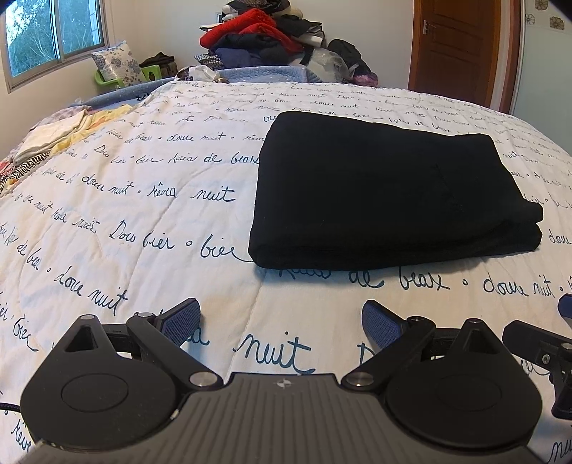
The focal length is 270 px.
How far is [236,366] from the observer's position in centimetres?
12.7

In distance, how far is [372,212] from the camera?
16.3cm

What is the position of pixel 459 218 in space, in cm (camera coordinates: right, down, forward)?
(12.7, -1.5, 16.1)

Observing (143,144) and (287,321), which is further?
(143,144)

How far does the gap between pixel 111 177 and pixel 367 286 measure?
1.039 ft

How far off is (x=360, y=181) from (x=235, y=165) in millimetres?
143

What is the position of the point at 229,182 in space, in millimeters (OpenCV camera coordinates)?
(-52, -55, 250)

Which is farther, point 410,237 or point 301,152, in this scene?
point 301,152

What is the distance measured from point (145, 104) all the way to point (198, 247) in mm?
643

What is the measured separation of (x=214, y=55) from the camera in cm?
143.5

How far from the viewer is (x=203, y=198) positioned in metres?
0.24

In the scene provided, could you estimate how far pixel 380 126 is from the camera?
0.858 feet

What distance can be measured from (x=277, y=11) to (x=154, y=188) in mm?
1942

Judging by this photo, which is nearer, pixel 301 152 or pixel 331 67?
pixel 301 152

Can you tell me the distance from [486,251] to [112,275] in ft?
0.95

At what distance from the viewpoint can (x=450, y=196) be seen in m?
0.18

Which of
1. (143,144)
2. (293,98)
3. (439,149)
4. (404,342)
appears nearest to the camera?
(404,342)

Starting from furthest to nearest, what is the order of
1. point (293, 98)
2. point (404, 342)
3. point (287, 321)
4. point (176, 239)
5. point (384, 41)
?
point (384, 41) > point (293, 98) > point (176, 239) > point (287, 321) > point (404, 342)

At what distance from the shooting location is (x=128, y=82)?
1600 millimetres

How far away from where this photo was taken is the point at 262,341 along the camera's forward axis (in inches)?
5.41

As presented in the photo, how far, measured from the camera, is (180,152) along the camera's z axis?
0.31 m

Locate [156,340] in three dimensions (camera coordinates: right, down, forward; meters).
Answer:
(-0.041, 0.033, 0.074)

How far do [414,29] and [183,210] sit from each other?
8.142ft
